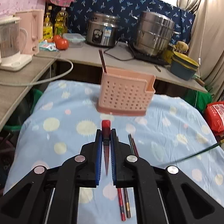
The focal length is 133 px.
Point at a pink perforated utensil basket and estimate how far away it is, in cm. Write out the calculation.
Location: (125, 94)
Edges: (123, 115), (130, 70)
Span in pixels = √((130 − 123)² + (115 − 70)²) = 46 px
True span ≈ 15.9 cm
Distance = focal length × true span / span in pixels = 133 × 15.9 / 46 = 46.0 cm
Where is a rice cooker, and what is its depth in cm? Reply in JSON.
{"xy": [102, 29], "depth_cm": 86.9}
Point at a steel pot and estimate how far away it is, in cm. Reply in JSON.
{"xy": [155, 34], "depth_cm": 78.7}
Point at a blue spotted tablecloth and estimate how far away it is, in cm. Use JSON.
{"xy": [67, 131], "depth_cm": 36.6}
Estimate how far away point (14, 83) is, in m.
0.390
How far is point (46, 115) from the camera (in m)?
0.391
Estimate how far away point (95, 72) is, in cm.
88.0
